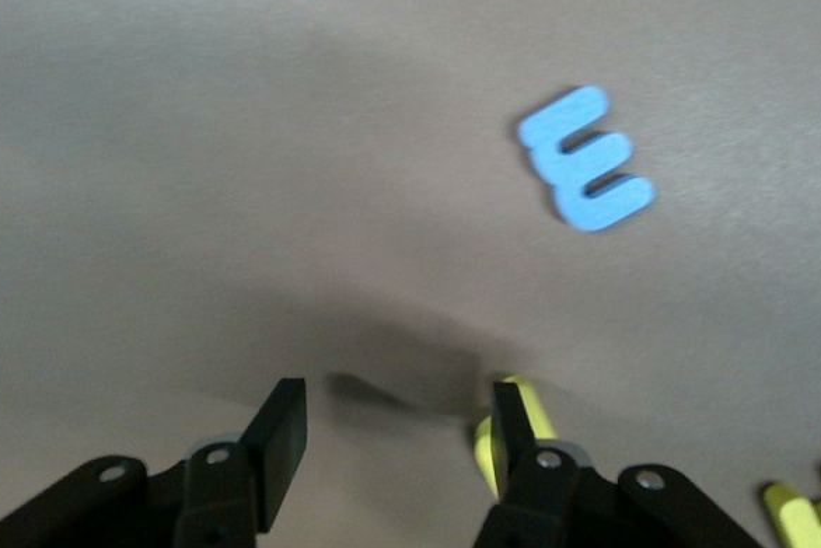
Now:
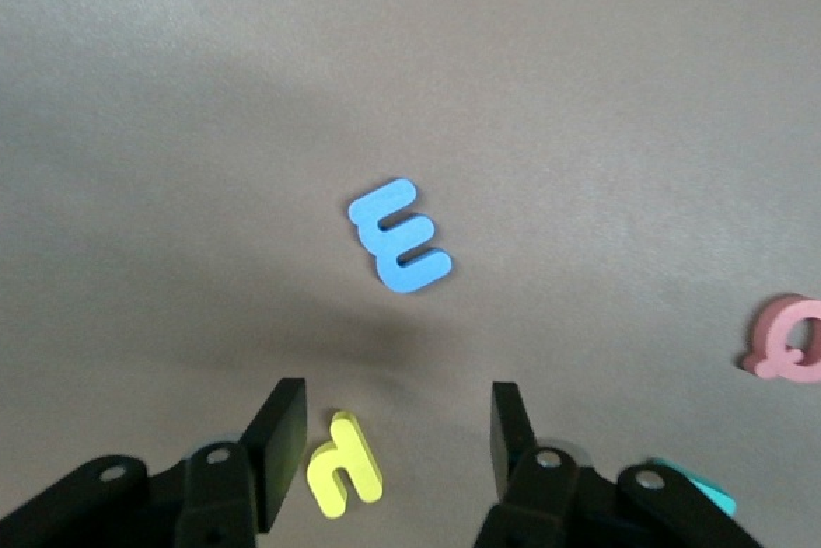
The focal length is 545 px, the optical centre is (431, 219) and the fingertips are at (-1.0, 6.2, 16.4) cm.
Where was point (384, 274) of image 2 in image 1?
[565, 207]
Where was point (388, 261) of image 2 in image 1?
[571, 191]
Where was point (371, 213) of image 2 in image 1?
[549, 132]
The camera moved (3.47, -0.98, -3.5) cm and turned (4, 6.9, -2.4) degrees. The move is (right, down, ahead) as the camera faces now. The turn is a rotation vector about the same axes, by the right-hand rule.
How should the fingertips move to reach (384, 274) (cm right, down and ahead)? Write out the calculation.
Same point in image 1: (565, 207)
Lens distortion: small
Corrected for the turn = (565, 207) rotated by (-4, -6.9, 2.4) degrees = (497, 249)
Parallax in x = 497 - 384 = 113 px
Pixels from centre = 497 - 431 = 66 px
Depth = (focal length · move right - pixels from centre · move ahead) / parallax = (545 · 3.47 - 66 · (-3.5)) / 113 = (1891.15 - (-231)) / 113 = 2122.15 / 113 = 18.8 cm
Right of the camera = (x - centre x) · depth / focal length = (384 - 431) · 18.8 / 545 = -1.6 cm
Down from the camera = (y - centre y) · depth / focal length = (274 - 219) · 18.8 / 545 = 1.9 cm
From the fingertips = (right, down, depth) - fingertips = (-1.6, 1.9, 18.8) - (-1.0, 6.2, 16.4) = (-0.6, -4.3, 2.4) cm
Would the fingertips close on that exact spot? no
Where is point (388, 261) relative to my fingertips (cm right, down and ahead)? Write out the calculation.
Same point in image 1: (571, 191)
Lens distortion: small
Corrected for the turn = (571, 191) rotated by (-4, -6.9, 2.4) degrees = (503, 234)
Parallax in x = 503 - 388 = 115 px
Pixels from centre = 503 - 431 = 72 px
Depth = (focal length · move right - pixels from centre · move ahead) / parallax = (545 · 3.47 - 72 · (-3.5)) / 115 = (1891.15 - (-252)) / 115 = 2143.15 / 115 = 18.6 cm
Right of the camera = (x - centre x) · depth / focal length = (388 - 431) · 18.6 / 545 = -1.5 cm
Down from the camera = (y - centre y) · depth / focal length = (261 - 219) · 18.6 / 545 = 1.4 cm
From the fingertips = (right, down, depth) - fingertips = (-1.5, 1.4, 18.6) - (-1.0, 6.2, 16.4) = (-0.5, -4.8, 2.2) cm
Would the fingertips close on that exact spot? no
